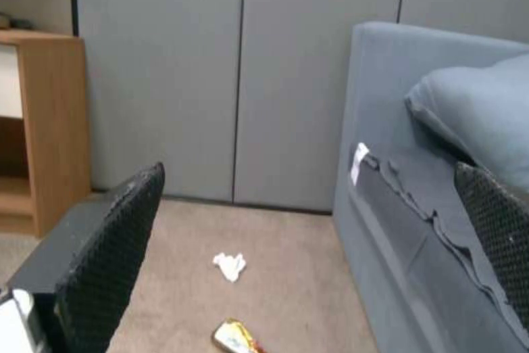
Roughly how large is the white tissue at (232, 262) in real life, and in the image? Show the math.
Physical span ≈ 8.7 cm
Opposite edges: (221, 272), (242, 254)
Span in pixels = sqrt((242 - 221)^2 + (272 - 254)^2) = 28 px
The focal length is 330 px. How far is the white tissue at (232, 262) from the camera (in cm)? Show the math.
Depth = focal length * physical span / span in pixels = 330 * 8.7 / 28 = 102.5 cm
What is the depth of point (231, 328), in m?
0.77
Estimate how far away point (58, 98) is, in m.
1.04
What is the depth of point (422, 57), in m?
1.12
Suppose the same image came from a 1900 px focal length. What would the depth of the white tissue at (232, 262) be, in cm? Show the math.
Depth = focal length * physical span / span in pixels = 1900 * 8.7 / 28 = 590.4 cm
